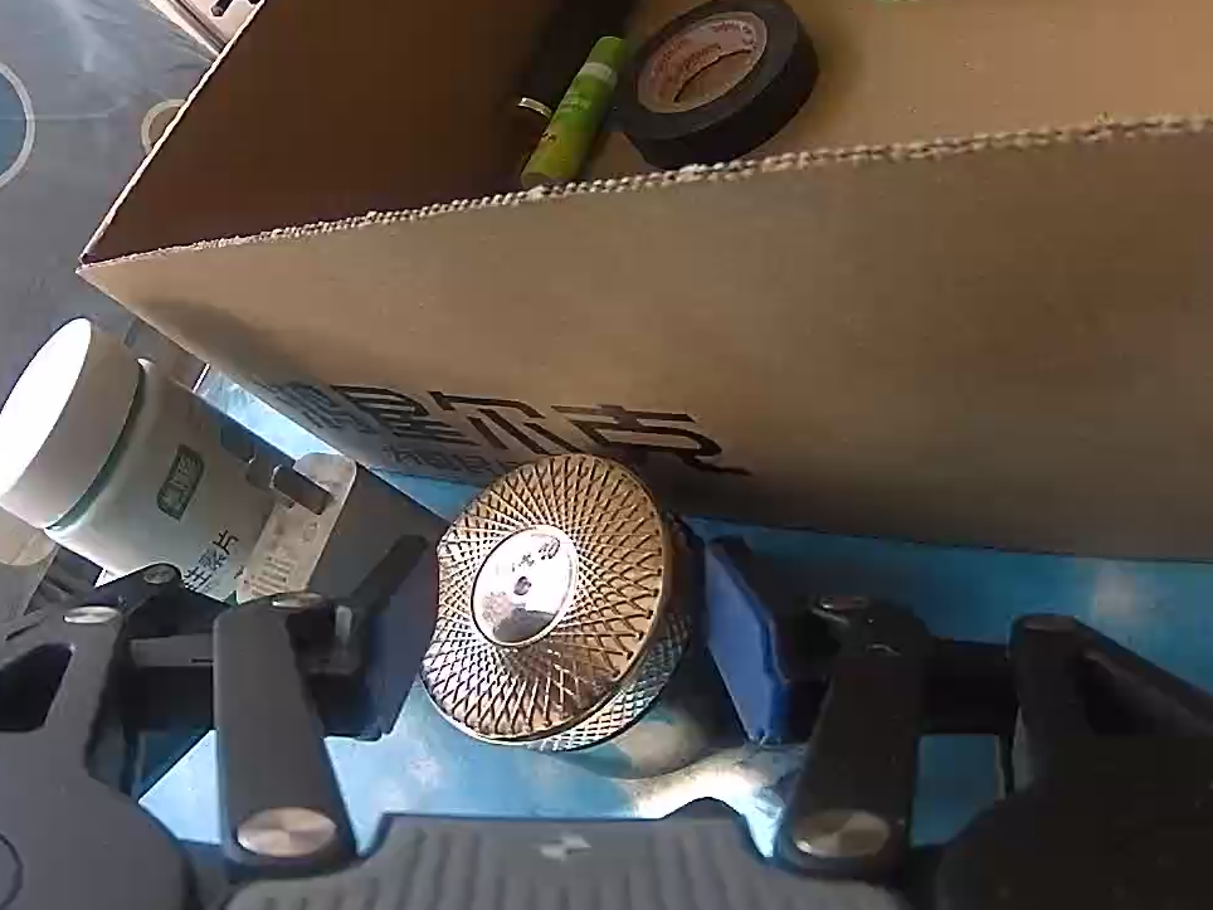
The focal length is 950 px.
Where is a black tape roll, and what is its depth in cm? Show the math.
Location: (729, 71)
Edge pixels: (630, 138), (802, 27)
Size in pixels = √((802 − 630)² + (138 − 27)²) = 205 px
True size ≈ 6.4 cm
Depth = focal length × true size / size in pixels = 950 × 6.4 / 205 = 29.7 cm
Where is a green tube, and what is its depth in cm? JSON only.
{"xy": [561, 150], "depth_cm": 30.9}
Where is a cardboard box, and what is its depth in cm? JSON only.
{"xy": [1155, 235], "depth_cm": 7.6}
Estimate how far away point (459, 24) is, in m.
0.321
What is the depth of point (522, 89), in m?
0.342
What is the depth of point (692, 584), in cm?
13.9
